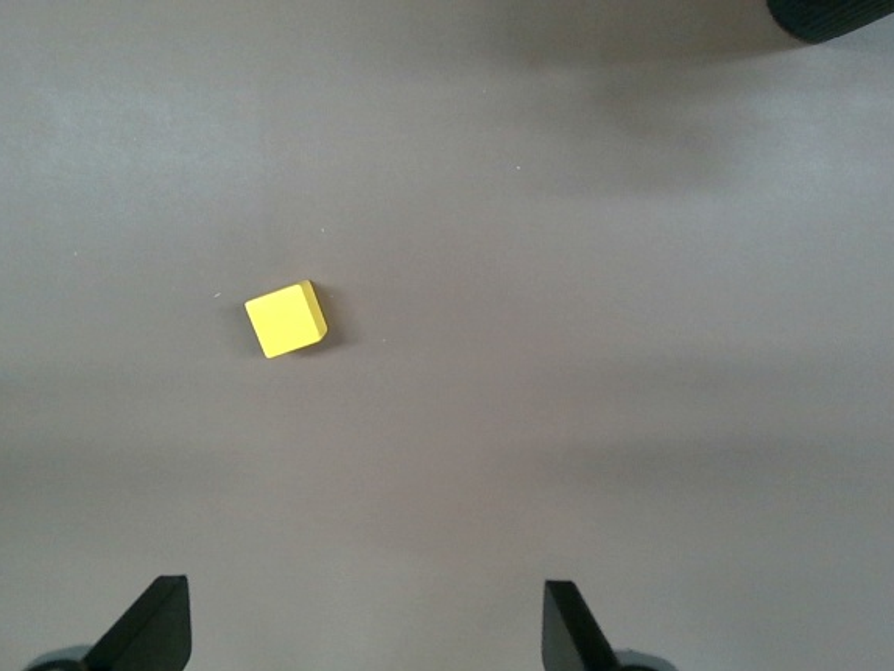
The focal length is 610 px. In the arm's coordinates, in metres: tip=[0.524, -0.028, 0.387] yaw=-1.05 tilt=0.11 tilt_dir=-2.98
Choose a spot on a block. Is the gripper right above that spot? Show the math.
Block: at (284, 318)
Going straight down, the gripper lands at: (412, 348)
Error right in the picture ≈ -0.102 m
Error up in the picture ≈ 0.034 m
Picture right, in the arm's axes = (cos(yaw), sin(yaw)) = (cos(-1.05), sin(-1.05)) = (0.498, -0.867)
Picture up, in the arm's axes = (-sin(yaw), cos(yaw)) = (0.867, 0.498)
Move = error right × picture right + error up × picture up = -0.102 × (0.498, -0.867) + 0.034 × (0.867, 0.498) = (-0.021, 0.105) m
New position = tip + move = (0.524, -0.028) + (-0.021, 0.105) = (0.503, 0.077) m
Distance to move = √((-0.021)² + 0.105²) = 0.107 m
Lined up (within 0.02 m)? 0.107 ≥ 0.02, so no
